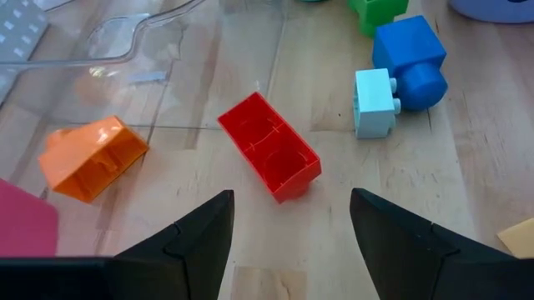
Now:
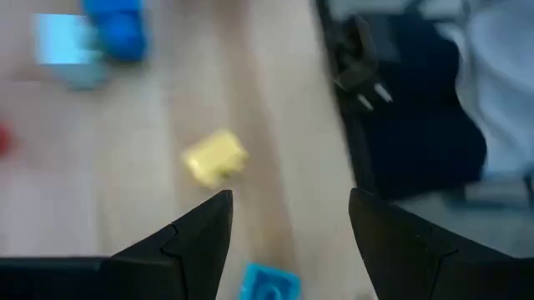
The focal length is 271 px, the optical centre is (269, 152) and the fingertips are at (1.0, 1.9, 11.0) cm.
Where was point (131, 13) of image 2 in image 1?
[434, 61]
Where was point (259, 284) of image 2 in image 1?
out of view
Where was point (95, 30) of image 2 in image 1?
[395, 81]
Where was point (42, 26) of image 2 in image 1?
[357, 79]
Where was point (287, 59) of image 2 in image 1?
out of view
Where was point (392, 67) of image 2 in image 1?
out of view
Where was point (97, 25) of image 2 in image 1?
[396, 77]
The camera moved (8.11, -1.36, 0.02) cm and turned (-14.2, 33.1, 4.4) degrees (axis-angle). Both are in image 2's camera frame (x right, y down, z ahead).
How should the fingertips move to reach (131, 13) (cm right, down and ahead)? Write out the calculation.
Same point in image 1: (434, 61)
Lens distortion: small
Without the rotation = (434, 61) rotated by (14.2, -33.1, -4.4) degrees = (258, -9)
Shift in x = 258 - 131 = 127 px
Pixels from centre = 258 - 269 = -11 px
Depth = (focal length * move right - pixels from centre * move ahead) / shift = (271 * 8.11 - (-11) * 0.02) / 127 = (2197.81 - (-0.22)) / 127 = 2198.03 / 127 = 17.3 cm
Right of the camera ~ -8.9 cm
Down from the camera ~ -9.0 cm
Offset = (right, down, depth) - fingertips = (-8.9, -9.0, 17.3) - (1.0, 1.9, 11.0) = (-9.9, -10.9, 6.3) cm
Would closing now pinch that exact spot? no
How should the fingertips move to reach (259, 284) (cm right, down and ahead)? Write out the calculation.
Same point in image 1: out of view, so can't triangulate
Depth ~ 16.2 cm
Right of the camera = (x - centre x) * depth / focal length = (259 - 269) * 16.2 / 271 = -0.6 cm
Down from the camera = (y - centre y) * depth / focal length = (284 - 152) * 16.2 / 271 = 7.9 cm
Offset = (right, down, depth) - fingertips = (-0.6, 7.9, 16.2) - (1.0, 1.9, 11.0) = (-1.6, 6.0, 5.2) cm
Would closing now pinch that exact spot? no
